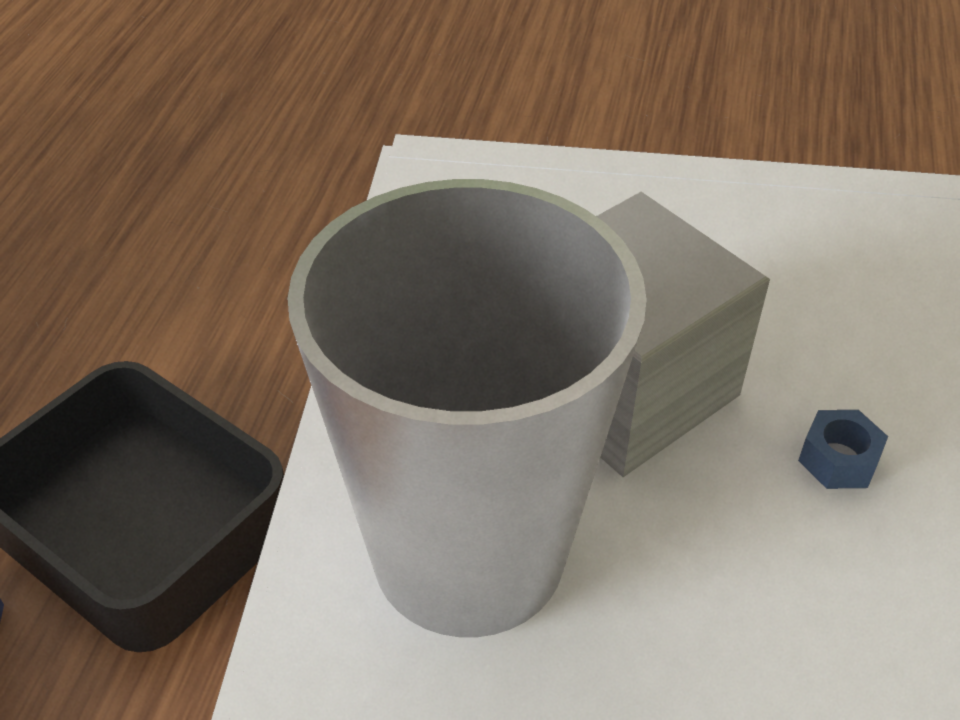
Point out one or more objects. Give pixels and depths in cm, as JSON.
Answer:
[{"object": "bin", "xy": [135, 503], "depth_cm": 78.2}]

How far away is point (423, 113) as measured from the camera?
1.115 metres

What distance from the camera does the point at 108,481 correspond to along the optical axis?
0.795 meters

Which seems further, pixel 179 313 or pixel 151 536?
pixel 179 313

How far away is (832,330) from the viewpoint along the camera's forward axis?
0.341 m

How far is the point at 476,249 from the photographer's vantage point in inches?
9.88

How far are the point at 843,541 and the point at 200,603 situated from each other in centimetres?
52.0

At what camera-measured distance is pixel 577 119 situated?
1.108 m

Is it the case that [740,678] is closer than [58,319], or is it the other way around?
[740,678]

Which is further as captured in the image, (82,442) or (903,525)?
(82,442)

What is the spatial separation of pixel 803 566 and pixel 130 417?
0.651 m

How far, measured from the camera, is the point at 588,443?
0.219m

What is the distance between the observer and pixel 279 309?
921mm

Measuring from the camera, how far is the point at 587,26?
123.0 centimetres

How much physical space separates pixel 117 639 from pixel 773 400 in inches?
20.38

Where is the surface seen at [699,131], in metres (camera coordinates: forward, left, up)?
(1.095, -0.214, 0.223)

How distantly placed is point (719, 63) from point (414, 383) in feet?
3.276

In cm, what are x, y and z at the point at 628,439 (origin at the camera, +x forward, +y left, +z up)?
(28.9, -3.8, -2.0)
